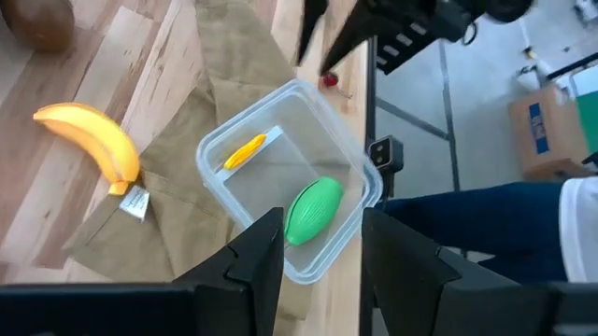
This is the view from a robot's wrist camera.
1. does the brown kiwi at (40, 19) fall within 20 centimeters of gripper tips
no
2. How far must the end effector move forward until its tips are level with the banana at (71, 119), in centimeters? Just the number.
16.0
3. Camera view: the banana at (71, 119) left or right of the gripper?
left
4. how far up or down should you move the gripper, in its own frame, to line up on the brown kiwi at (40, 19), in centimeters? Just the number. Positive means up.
9.0
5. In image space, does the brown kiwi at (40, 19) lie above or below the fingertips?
above
